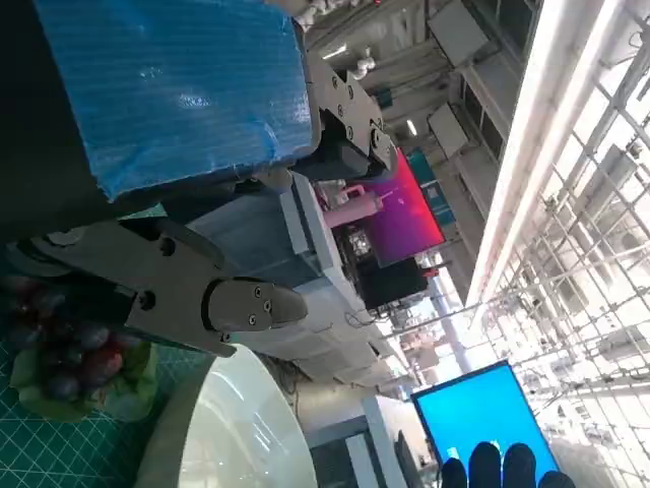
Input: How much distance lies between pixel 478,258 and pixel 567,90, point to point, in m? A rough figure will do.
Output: 2.5
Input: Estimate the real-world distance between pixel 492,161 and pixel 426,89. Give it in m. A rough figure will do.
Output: 1.2
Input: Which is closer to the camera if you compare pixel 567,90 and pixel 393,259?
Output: pixel 393,259
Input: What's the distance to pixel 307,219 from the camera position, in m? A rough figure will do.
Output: 1.6
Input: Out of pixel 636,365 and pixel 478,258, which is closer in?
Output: pixel 636,365
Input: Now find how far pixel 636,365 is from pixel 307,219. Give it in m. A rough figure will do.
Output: 3.7
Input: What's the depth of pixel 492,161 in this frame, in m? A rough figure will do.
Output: 5.0
